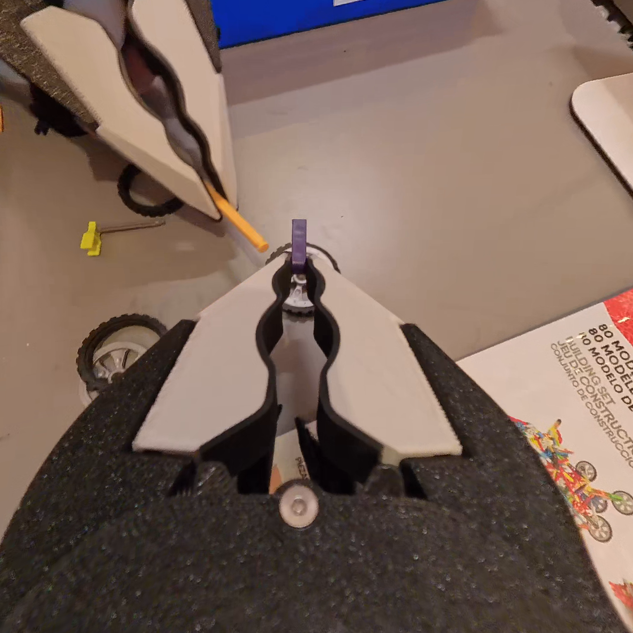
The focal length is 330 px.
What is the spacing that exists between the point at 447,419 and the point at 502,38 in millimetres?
350

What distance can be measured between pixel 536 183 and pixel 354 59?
167mm

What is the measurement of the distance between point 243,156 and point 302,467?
19.7 cm

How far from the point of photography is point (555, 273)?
0.692ft

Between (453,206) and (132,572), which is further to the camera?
(453,206)

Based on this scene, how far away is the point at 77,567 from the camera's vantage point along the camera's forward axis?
4.6cm

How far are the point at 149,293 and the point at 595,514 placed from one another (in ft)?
0.822

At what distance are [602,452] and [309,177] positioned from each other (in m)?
0.222

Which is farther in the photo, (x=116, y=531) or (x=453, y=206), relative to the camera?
(x=453, y=206)

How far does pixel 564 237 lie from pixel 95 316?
0.291 meters

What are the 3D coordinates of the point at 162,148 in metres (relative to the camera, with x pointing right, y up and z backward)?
(-0.071, 0.078, -0.145)

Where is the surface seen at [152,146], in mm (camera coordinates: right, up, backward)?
(-75, 78, -143)

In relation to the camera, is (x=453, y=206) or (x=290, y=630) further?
(x=453, y=206)

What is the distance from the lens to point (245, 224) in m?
0.162

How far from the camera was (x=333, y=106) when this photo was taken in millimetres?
238

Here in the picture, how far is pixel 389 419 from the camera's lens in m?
0.071

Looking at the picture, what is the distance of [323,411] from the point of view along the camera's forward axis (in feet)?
0.245

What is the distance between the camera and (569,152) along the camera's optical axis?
240 millimetres

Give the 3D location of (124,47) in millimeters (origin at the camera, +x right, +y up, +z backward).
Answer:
(-99, 139, -157)

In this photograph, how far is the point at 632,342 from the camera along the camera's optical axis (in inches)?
7.69

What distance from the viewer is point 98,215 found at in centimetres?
19.9
